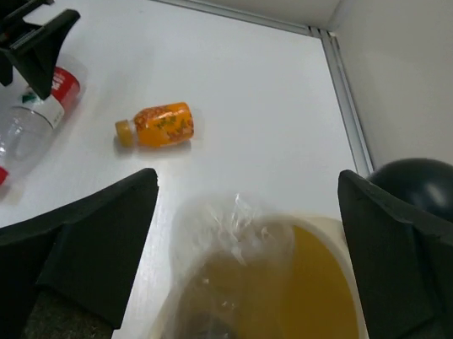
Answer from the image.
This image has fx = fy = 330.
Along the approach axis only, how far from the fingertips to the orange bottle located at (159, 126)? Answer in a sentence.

Looking down the gripper's axis, the fingertips are behind the orange bottle located at (159, 126) by 10.4 in.

